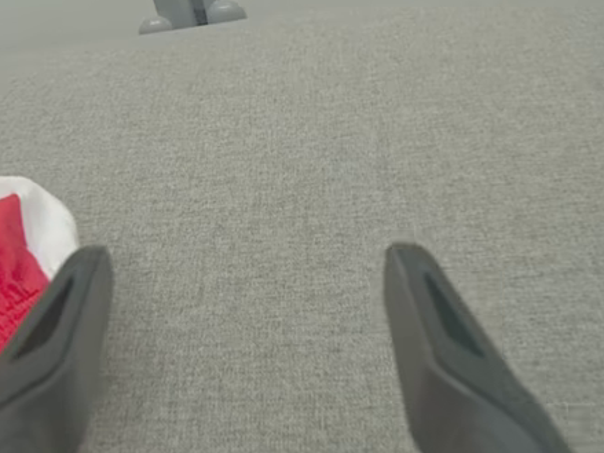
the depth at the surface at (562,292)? Around 21.0 centimeters
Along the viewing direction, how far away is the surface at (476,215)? Around 23.6 centimeters
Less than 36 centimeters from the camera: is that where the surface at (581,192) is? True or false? True
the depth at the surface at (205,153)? Around 28.0 centimeters
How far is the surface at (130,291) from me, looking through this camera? Around 22.7 centimeters
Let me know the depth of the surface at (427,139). Around 27.0 centimeters
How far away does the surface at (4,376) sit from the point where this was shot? Around 7.9 centimeters
